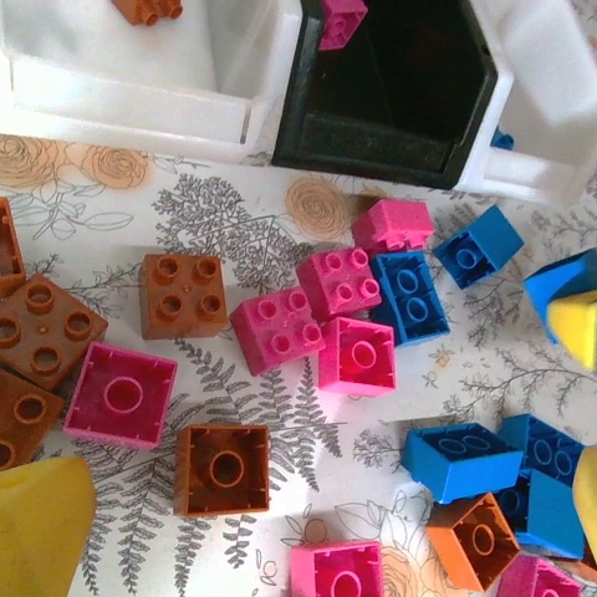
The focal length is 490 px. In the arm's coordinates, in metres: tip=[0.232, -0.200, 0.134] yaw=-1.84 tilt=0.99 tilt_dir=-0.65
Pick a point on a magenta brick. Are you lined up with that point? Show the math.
Magenta brick: pixel (332, 569)
Going straight down, the gripper lands at: (195, 500)
Error right in the picture ~ 0.057 m
Error up in the picture ~ -0.025 m
Picture right, in the arm's axes = (cos(yaw), sin(yaw)) = (cos(-1.84), sin(-1.84)) = (-0.266, -0.964)
Picture up, in the arm's axes = (-sin(yaw), cos(yaw)) = (0.964, -0.266)
Move = error right * picture right + error up * picture up = 0.057 * (-0.266, -0.964) + (-0.025) * (0.964, -0.266) = (-0.039, -0.048) m
Goal = tip + move = (0.232, -0.200) + (-0.039, -0.048) = (0.193, -0.248) m
Distance to move = sqrt((-0.039)**2 + (-0.048)**2) = 0.062 m
Lined up (within 0.02 m)? 0.062 >= 0.02, so no
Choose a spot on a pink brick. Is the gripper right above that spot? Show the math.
Pink brick: pixel (122, 394)
Going straight down, the gripper lands at: (195, 500)
Error right in the picture ~ -0.030 m
Error up in the picture ~ 0.034 m
Picture right, in the arm's axes = (cos(yaw), sin(yaw)) = (cos(-1.84), sin(-1.84)) = (-0.266, -0.964)
Picture up, in the arm's axes = (-sin(yaw), cos(yaw)) = (0.964, -0.266)
Move = error right * picture right + error up * picture up = -0.030 * (-0.266, -0.964) + 0.034 * (0.964, -0.266) = (0.041, 0.020) m
Goal = tip + move = (0.232, -0.200) + (0.041, 0.020) = (0.273, -0.180) m
Distance to move = sqrt(0.041**2 + 0.020**2) = 0.046 m
Lined up (within 0.02 m)? 0.046 >= 0.02, so no
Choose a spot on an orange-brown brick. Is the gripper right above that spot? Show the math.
Orange-brown brick: pixel (183, 292)
Going straight down, the gripper lands at: (195, 500)
Error right in the picture ~ -0.013 m
Error up in the picture ~ 0.078 m
Picture right, in the arm's axes = (cos(yaw), sin(yaw)) = (cos(-1.84), sin(-1.84)) = (-0.266, -0.964)
Picture up, in the arm's axes = (-sin(yaw), cos(yaw)) = (0.964, -0.266)
Move = error right * picture right + error up * picture up = -0.013 * (-0.266, -0.964) + 0.078 * (0.964, -0.266) = (0.079, -0.008) m
Goal = tip + move = (0.232, -0.200) + (0.079, -0.008) = (0.311, -0.208) m
Distance to move = sqrt(0.079**2 + (-0.008)**2) = 0.079 m
Lined up (within 0.02 m)? 0.079 >= 0.02, so no
